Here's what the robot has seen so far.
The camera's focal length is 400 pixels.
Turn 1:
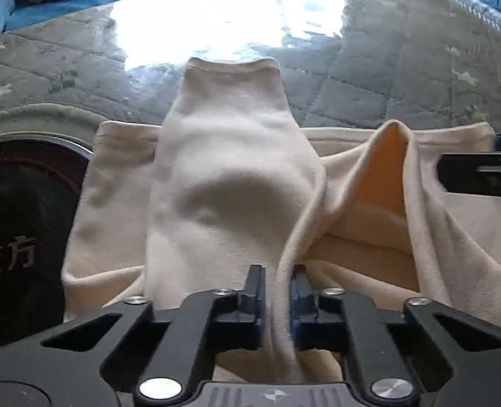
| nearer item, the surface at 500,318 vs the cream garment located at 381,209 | the surface at 500,318 |
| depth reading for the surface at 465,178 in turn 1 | 16.5cm |
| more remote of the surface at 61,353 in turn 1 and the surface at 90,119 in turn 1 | the surface at 90,119 in turn 1 |
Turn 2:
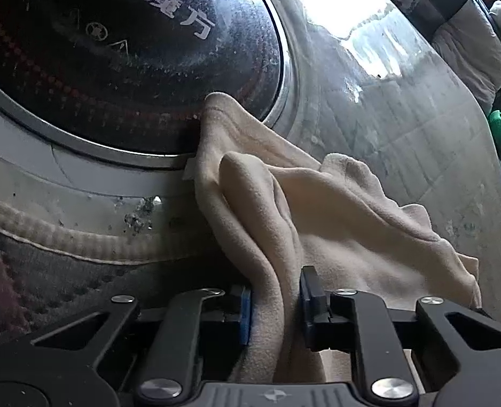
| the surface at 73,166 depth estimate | 15.1cm |
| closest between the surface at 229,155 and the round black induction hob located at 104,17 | the surface at 229,155 |
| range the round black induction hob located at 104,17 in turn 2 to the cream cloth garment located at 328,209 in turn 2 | 15.2cm |
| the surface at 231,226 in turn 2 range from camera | 14.6cm |
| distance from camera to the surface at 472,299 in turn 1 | 15.7cm |
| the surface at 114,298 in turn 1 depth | 18.3cm |
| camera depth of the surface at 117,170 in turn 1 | 24.5cm |
